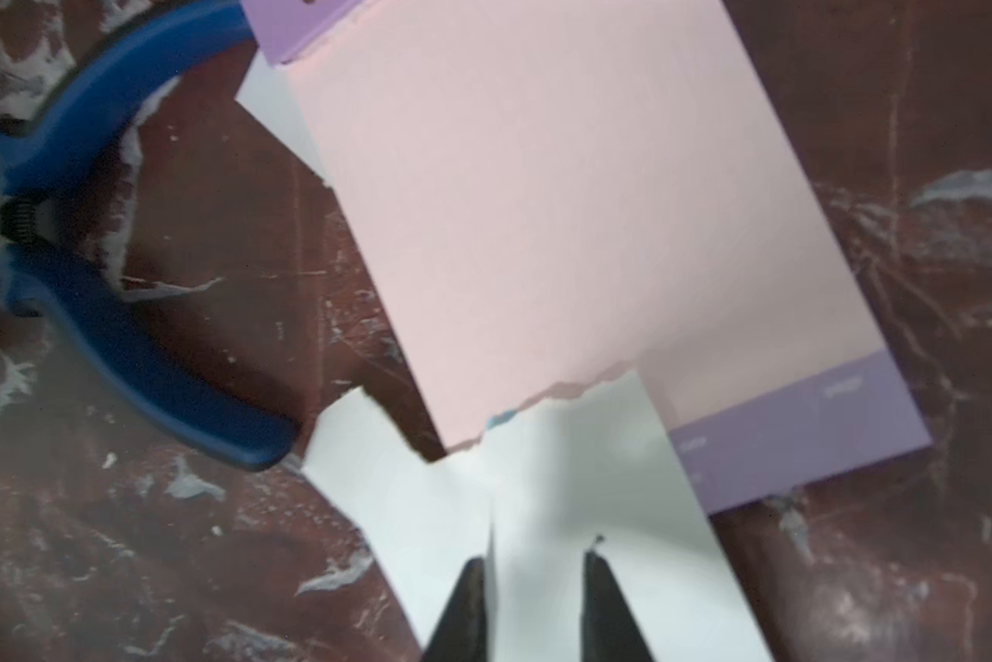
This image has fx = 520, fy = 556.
In the gripper's forward direction, the gap from the tips to the white page seen at column 574, row 475 measures 2.1 cm.
The planar move that aligns the end effector with the white page seen at column 574, row 475 is 0.8 cm right and 0.4 cm up.
